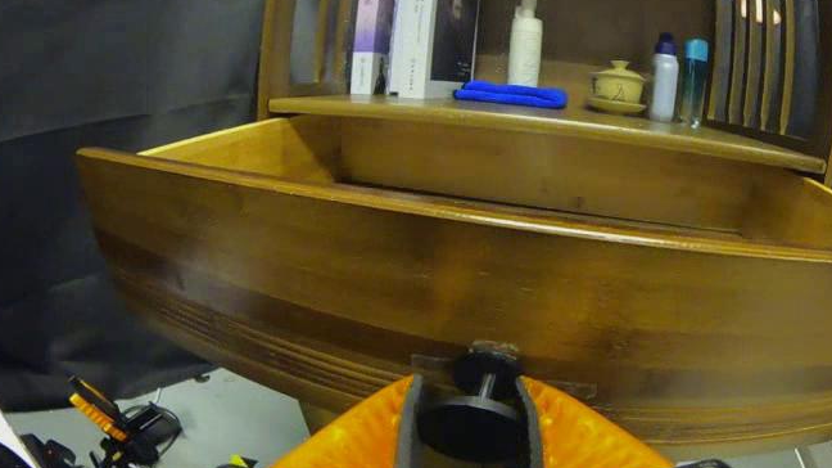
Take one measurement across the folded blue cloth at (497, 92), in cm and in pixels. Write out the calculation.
True size ≈ 12.9 cm
Opposite edges: (459, 89), (566, 99)
Apparent size = √((566 − 459)² + (99 − 89)²) = 107 px
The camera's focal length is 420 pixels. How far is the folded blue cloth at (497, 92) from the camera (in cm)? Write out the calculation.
Distance = focal length × true size / apparent size = 420 × 12.9 / 107 = 50.6 cm
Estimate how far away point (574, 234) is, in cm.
11.9
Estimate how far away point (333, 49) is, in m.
0.441
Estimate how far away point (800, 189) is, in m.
0.269
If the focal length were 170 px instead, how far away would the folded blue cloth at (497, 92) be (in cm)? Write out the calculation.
Distance = focal length × true size / apparent size = 170 × 12.9 / 107 = 20.5 cm
